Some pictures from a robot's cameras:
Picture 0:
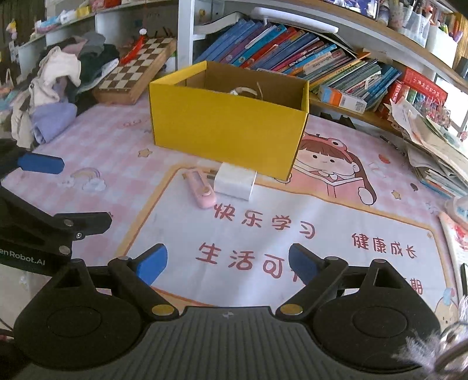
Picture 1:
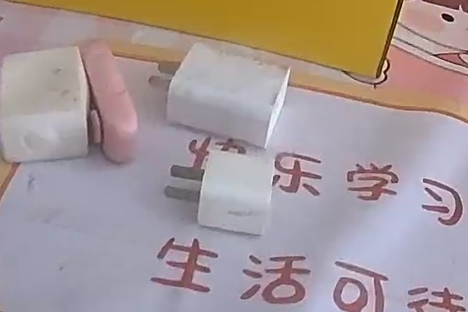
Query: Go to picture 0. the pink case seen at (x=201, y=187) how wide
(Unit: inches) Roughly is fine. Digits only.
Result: 1
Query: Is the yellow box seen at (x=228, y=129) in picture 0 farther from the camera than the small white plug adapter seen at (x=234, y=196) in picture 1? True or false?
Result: True
